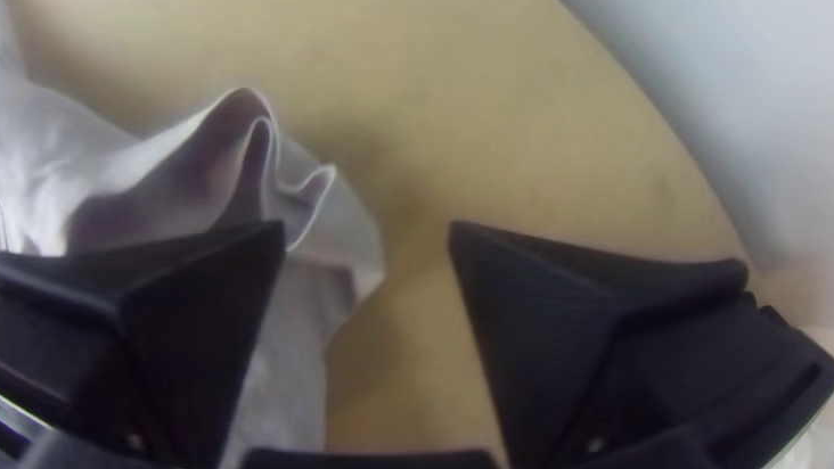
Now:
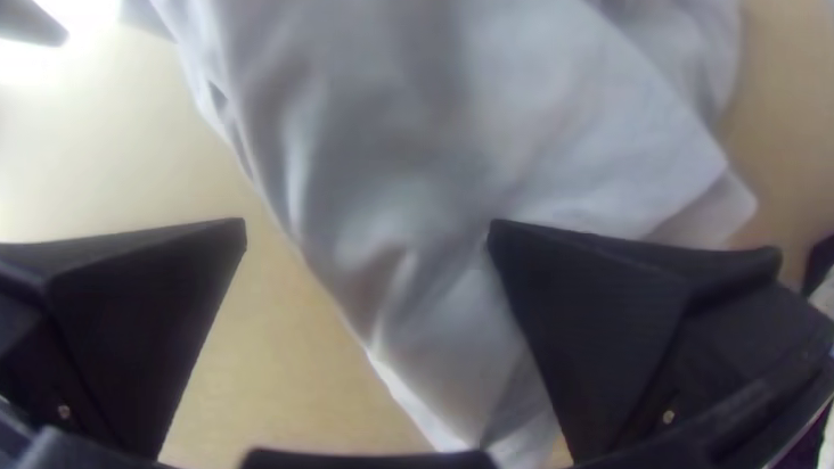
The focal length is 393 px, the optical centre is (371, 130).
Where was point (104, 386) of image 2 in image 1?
on the gripper
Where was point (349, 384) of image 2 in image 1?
out of view
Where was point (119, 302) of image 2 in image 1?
on the gripper
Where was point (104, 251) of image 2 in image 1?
on the gripper
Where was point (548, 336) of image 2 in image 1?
on the gripper
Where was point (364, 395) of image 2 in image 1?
out of view
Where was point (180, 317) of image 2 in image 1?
on the gripper
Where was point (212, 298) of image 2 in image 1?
on the gripper
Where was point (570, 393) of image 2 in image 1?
on the gripper
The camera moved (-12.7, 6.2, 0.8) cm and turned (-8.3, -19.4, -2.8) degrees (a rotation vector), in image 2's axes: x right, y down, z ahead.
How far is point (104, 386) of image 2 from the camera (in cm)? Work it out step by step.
Same point in image 1: it moves with the camera, so can't triangulate
Estimated depth: about 4.1 cm
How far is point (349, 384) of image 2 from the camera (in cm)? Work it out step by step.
Same point in image 1: out of view, so can't triangulate
Estimated depth: about 17.8 cm
